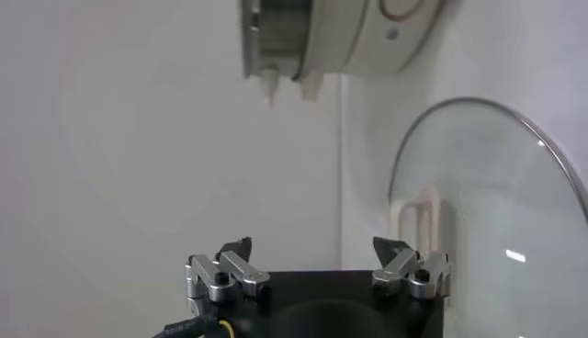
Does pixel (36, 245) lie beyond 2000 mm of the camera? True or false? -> false
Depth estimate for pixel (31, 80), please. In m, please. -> roughly 0.622 m
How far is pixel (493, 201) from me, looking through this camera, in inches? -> roughly 10.7 in
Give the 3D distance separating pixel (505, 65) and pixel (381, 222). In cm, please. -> roughly 31.5 cm
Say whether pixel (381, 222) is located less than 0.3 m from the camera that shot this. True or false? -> false
